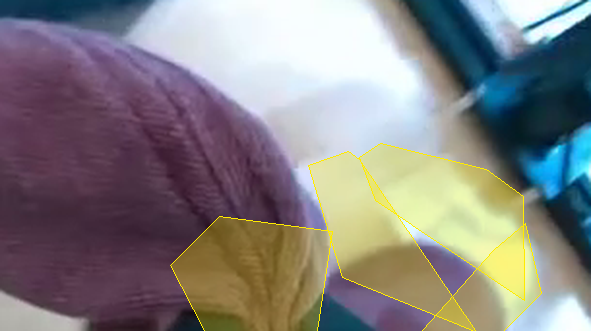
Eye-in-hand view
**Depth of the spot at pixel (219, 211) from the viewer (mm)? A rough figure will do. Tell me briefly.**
Approximately 99 mm.

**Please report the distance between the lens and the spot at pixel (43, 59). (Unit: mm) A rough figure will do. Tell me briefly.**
Its depth is about 103 mm.

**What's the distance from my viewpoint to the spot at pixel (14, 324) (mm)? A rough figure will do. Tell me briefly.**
Roughly 316 mm from the viewpoint.

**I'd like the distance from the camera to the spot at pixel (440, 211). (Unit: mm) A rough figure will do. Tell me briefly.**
564 mm from the camera.

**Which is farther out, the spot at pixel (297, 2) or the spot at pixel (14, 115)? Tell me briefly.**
The spot at pixel (297, 2), I'd say.

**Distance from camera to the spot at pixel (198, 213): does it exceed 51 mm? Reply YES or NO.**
YES

